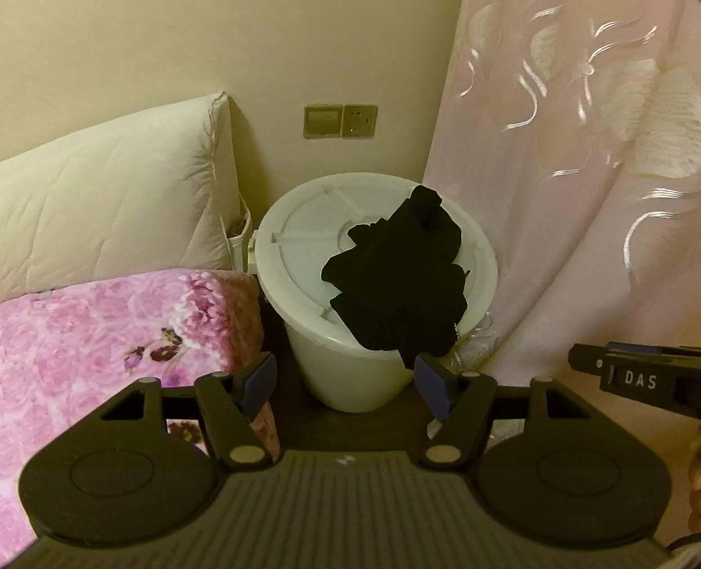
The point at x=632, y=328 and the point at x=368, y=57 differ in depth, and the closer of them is the point at x=632, y=328.
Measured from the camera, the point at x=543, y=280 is 47 centimetres away.
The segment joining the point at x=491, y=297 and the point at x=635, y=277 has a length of 29 centimetres.
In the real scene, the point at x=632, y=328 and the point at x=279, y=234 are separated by 59 centimetres, point to point.
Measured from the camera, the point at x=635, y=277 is 27 centimetres away.
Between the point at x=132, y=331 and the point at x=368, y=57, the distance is 71 centimetres.
